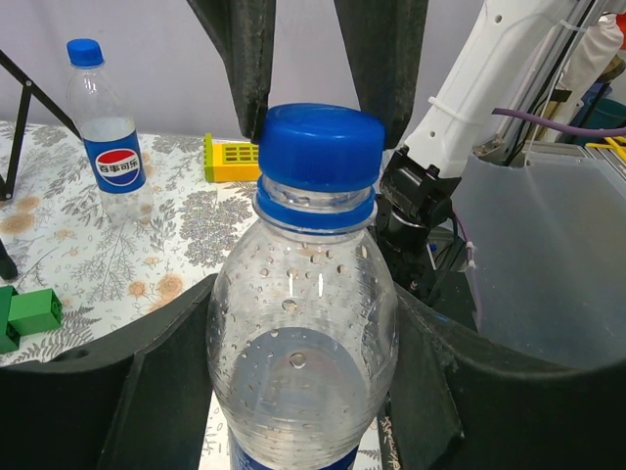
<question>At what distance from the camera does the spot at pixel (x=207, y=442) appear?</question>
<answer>356 millimetres.</answer>
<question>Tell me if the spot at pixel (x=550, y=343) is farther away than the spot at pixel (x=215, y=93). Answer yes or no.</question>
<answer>No.</answer>
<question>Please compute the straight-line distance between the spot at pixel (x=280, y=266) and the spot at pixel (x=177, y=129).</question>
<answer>722 millimetres.</answer>
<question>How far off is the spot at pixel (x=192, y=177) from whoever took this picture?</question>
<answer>619 millimetres.</answer>
